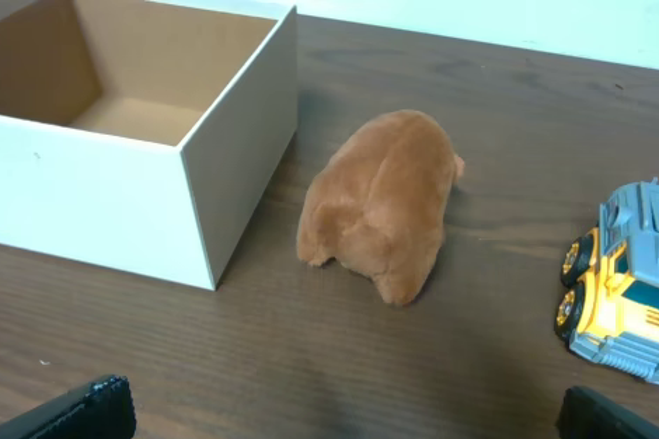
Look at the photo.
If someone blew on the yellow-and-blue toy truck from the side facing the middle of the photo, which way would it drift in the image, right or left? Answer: right
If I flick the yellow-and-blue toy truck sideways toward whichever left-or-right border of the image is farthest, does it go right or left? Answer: left
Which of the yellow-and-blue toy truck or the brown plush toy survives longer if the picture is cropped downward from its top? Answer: the yellow-and-blue toy truck
